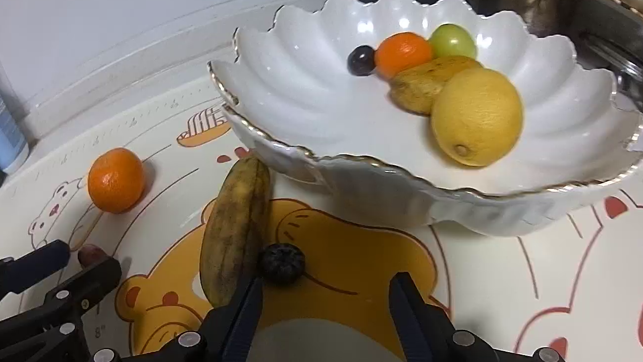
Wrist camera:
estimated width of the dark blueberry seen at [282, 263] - 0.022 m.
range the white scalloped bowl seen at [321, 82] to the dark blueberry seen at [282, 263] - 0.166 m.
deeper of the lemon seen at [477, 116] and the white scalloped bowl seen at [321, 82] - The white scalloped bowl.
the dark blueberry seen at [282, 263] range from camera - 0.135 m.
